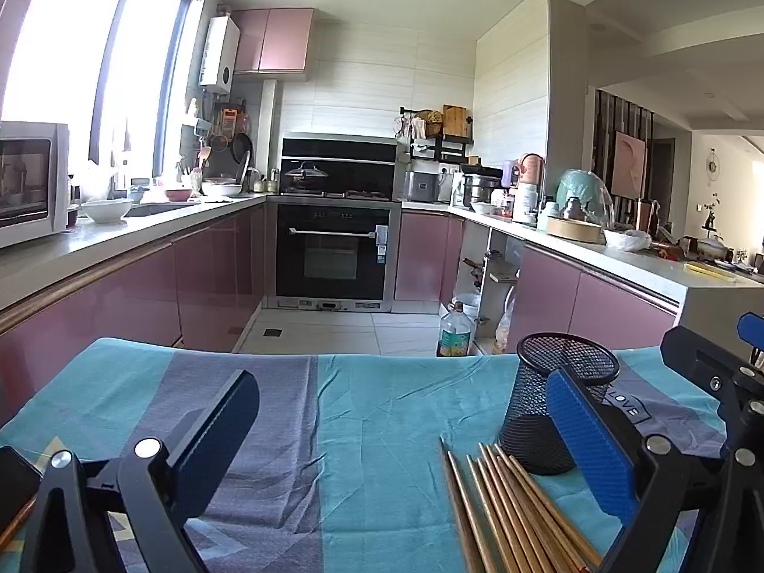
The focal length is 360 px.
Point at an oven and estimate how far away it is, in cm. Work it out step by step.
Pixel: (334, 255)
Edge pixels: (270, 251), (396, 256)
Span in pixels = √((396 − 270)² + (256 − 251)²) = 126 px
True span ≈ 84.7 cm
Distance = focal length × true span / span in pixels = 360 × 84.7 / 126 = 242.0 cm
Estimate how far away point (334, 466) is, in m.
0.238
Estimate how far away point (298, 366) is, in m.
0.361
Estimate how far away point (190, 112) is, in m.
1.801
